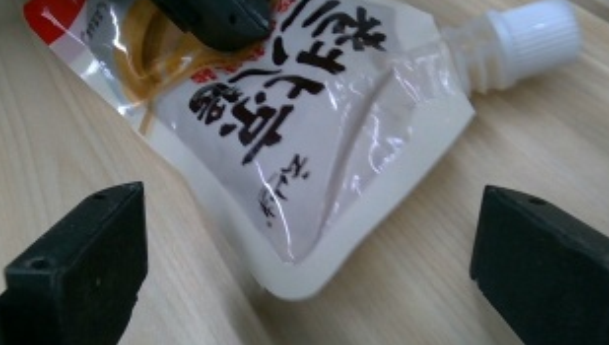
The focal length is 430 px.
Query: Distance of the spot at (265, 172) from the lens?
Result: 10.5 cm
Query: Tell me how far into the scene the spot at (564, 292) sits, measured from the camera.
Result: 6.9 cm
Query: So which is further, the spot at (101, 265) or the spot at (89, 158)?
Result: the spot at (89, 158)
